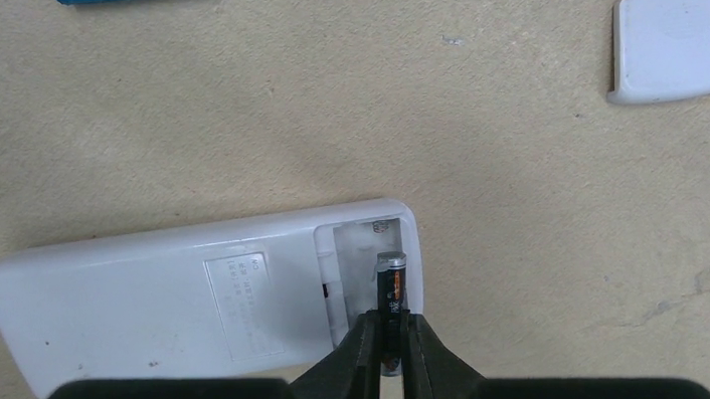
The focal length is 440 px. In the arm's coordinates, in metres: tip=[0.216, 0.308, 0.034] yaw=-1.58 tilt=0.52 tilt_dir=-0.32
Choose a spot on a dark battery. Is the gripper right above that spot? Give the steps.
Dark battery: at (391, 258)
Spot straight below the gripper: (392, 311)
Gap right in the picture ≈ 0.000 m
Gap up in the picture ≈ 0.020 m
Picture right, in the arm's axes = (cos(yaw), sin(yaw)) = (cos(-1.58), sin(-1.58)) = (-0.009, -1.000)
Picture up, in the arm's axes = (-sin(yaw), cos(yaw)) = (1.000, -0.009)
Move = gap right × picture right + gap up × picture up = 0.000 × (-0.009, -1.000) + 0.020 × (1.000, -0.009) = (0.020, 0.000) m
Target = tip + move = (0.216, 0.308) + (0.020, 0.000) = (0.236, 0.308) m
Distance to move = √(0.020² + 0.000²) = 0.02000 m
Lined up (within 0.02 m)? 0.02000 ≥ 0.02, so no
